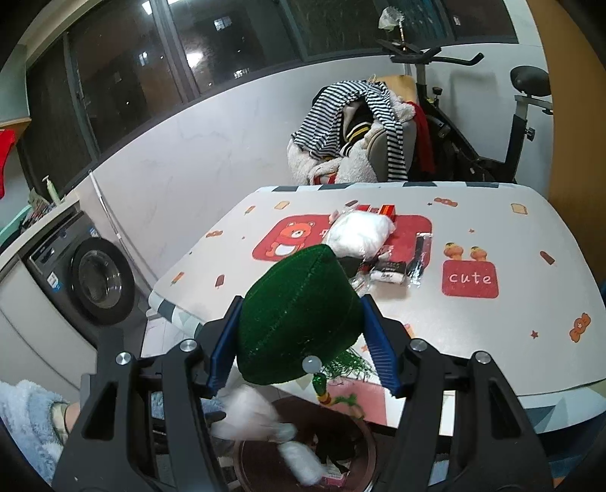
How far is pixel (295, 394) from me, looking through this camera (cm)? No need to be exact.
25 cm
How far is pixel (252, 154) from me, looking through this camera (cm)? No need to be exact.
121 cm
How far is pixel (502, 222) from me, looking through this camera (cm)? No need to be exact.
34 cm
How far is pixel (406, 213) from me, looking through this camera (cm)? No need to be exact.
48 cm
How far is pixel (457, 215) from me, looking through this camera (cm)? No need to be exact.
41 cm
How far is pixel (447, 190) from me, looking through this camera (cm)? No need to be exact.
50 cm
